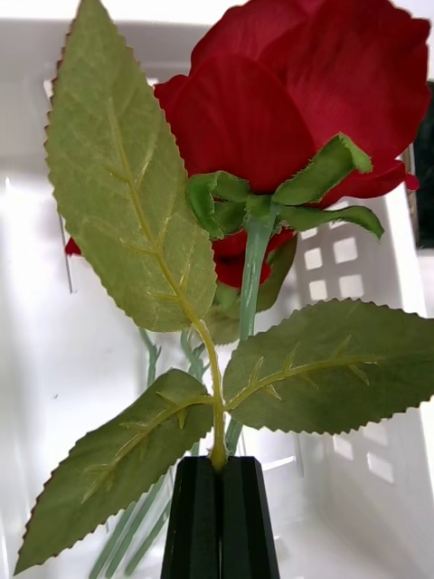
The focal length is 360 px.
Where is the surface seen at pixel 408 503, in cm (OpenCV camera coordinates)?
(12.2, 13.3, 21.9)

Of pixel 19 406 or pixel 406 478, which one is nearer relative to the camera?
pixel 406 478

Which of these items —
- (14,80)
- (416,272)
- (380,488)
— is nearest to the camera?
(14,80)

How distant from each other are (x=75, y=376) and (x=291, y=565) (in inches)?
8.05

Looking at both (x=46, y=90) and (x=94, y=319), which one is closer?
(x=46, y=90)

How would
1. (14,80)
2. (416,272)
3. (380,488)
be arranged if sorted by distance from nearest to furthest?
1. (14,80)
2. (416,272)
3. (380,488)

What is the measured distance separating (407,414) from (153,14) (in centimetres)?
25.8

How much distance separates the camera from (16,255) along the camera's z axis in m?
0.252

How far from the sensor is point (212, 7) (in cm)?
17.7

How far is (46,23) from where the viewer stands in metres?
0.162

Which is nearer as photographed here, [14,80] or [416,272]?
[14,80]

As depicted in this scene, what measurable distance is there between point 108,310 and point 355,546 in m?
0.248

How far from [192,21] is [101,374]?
0.225 meters

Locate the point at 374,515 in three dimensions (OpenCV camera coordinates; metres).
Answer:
(0.114, 0.158, 0.248)

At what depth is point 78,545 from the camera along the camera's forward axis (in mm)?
250

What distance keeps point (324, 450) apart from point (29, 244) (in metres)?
0.280

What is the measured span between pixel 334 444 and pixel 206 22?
0.976 feet

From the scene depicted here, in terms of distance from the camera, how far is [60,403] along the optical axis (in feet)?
0.829

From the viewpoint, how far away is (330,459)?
287 millimetres

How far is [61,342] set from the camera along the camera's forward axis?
0.838 feet

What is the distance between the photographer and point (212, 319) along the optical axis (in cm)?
25.4

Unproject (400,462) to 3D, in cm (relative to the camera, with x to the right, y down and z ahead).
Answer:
(11.8, 10.8, 22.1)

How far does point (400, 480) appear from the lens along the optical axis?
0.731 feet
